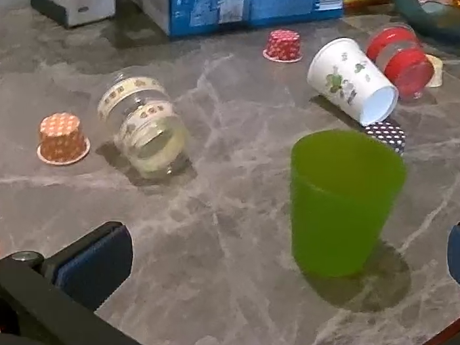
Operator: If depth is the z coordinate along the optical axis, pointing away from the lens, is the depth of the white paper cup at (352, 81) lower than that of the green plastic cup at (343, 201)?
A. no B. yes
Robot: A
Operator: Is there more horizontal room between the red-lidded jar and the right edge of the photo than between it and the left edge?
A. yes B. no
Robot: B
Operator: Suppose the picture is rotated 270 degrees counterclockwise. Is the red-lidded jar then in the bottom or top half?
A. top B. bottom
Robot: B
